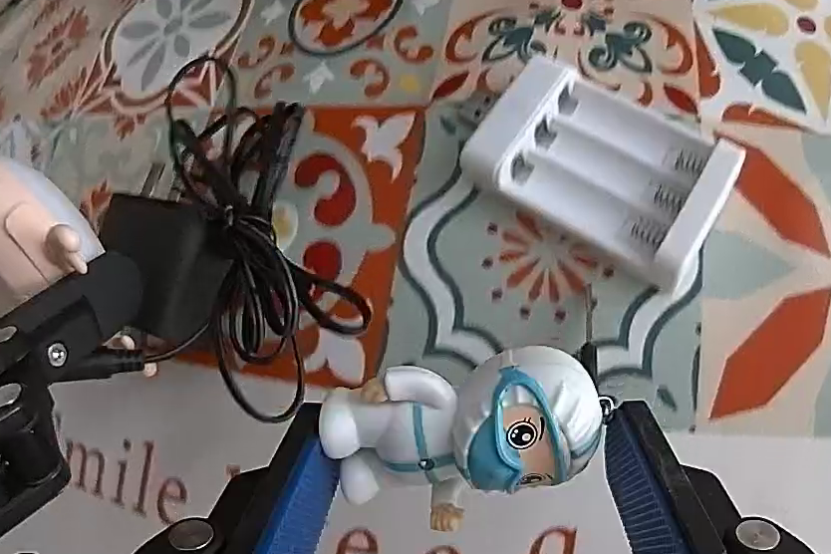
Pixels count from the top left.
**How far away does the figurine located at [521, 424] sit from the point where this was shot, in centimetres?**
The camera sees the figurine located at [521, 424] at a depth of 10.0 centimetres.

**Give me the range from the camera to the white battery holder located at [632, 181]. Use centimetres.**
Along the camera's viewing axis, the white battery holder located at [632, 181] is 17.8 centimetres out.

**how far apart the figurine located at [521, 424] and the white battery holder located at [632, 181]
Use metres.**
The straight-line distance between the figurine located at [521, 424] and the white battery holder located at [632, 181] is 0.101 metres.

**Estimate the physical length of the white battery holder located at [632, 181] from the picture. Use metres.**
Taking its longest dimension, the white battery holder located at [632, 181] measures about 0.074 metres.

